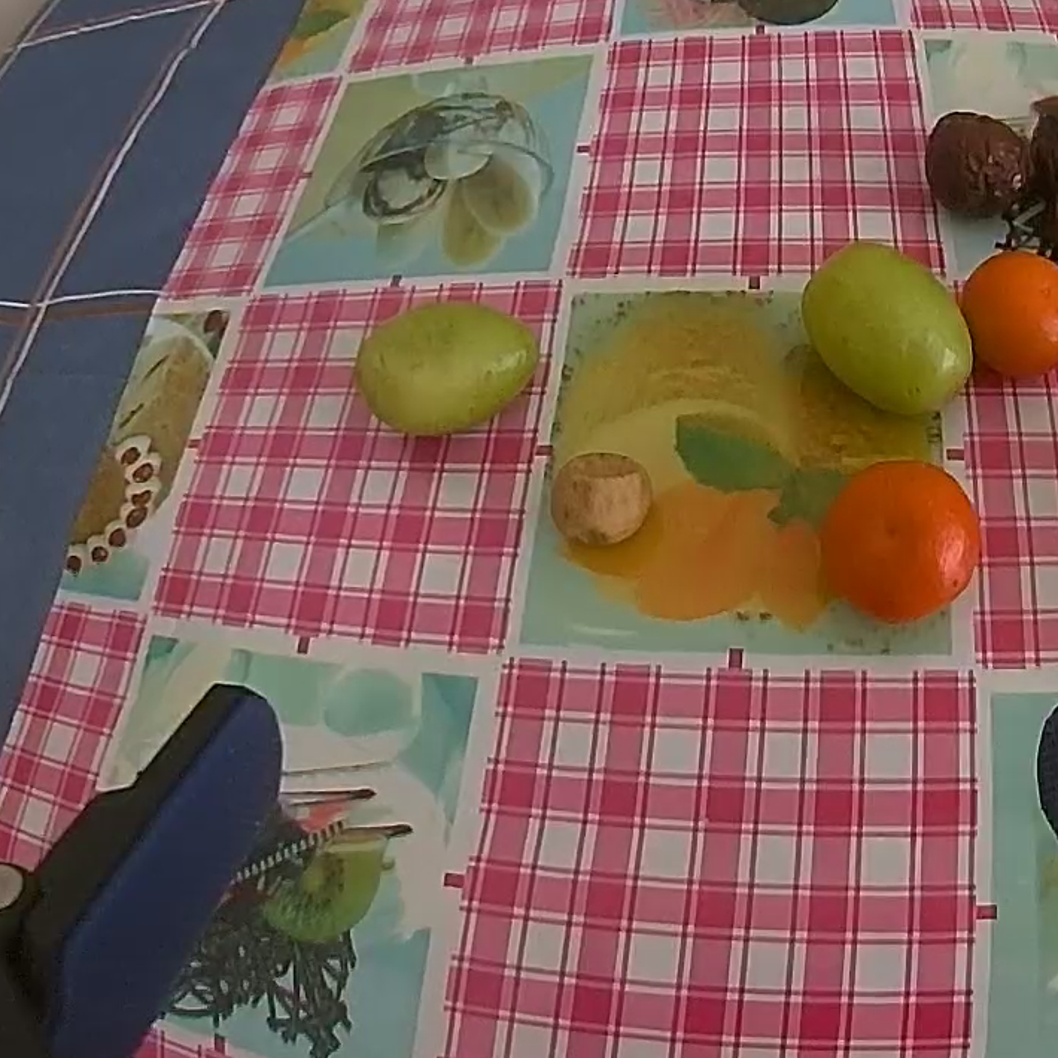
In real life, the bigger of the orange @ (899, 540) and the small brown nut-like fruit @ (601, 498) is the orange.
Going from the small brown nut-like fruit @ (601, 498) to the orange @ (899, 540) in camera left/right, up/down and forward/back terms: 2.8 inches to the right, 0.3 inches down and 1.0 inches back.
